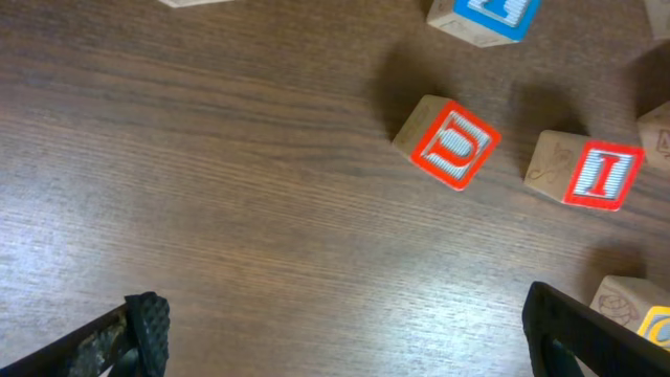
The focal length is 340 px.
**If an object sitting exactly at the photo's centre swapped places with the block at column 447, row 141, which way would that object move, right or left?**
Right.

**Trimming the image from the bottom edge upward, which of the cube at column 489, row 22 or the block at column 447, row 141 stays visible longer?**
The cube.

